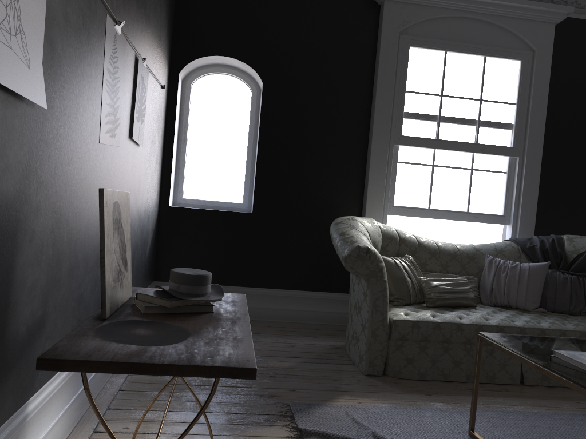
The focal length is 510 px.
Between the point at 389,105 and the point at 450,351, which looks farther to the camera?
the point at 389,105

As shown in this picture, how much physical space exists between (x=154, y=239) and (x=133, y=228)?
3.57ft

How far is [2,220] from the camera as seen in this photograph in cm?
159

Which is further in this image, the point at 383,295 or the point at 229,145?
the point at 229,145

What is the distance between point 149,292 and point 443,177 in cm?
407

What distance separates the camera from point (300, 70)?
5.13m

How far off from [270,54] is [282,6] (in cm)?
49

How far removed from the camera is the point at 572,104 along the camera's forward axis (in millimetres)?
5495

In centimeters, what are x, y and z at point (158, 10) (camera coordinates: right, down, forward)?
(-108, -177, 410)

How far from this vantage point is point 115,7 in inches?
109

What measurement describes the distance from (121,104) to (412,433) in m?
2.51

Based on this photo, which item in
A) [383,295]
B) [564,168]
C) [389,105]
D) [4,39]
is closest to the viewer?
[4,39]

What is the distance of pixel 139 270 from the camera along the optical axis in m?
4.16

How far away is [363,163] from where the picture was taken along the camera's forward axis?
525 centimetres

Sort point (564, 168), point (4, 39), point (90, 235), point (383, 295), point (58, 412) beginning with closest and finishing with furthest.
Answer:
point (4, 39)
point (58, 412)
point (90, 235)
point (383, 295)
point (564, 168)

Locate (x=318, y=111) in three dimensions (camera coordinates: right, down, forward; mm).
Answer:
(260, -1203, 5172)

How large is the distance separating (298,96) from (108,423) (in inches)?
143

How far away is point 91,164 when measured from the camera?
253 cm

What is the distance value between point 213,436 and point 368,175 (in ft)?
11.0

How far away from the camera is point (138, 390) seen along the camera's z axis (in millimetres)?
3006

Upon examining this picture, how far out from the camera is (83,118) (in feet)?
7.71

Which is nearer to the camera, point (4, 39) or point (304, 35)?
point (4, 39)

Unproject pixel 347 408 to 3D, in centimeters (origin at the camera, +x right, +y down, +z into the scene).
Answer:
(32, 105, 297)
